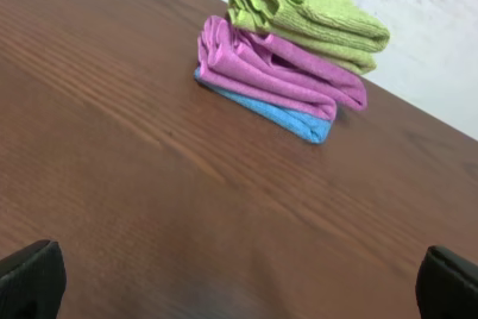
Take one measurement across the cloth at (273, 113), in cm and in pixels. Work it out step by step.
Real size ≈ 14.1 cm
Edges: (203, 85), (326, 134)
Apparent size = √((326 − 203)² + (134 − 85)²) = 132 px
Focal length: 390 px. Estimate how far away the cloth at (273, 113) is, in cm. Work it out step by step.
Distance from the camera = focal length × real size ÷ apparent size = 390 × 14.1 ÷ 132 = 41.7 cm
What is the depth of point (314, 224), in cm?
33.1
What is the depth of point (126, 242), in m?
0.250
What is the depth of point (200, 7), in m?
0.556
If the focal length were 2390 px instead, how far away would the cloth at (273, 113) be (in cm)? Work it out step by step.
Distance from the camera = focal length × real size ÷ apparent size = 2390 × 14.1 ÷ 132 = 255.3 cm
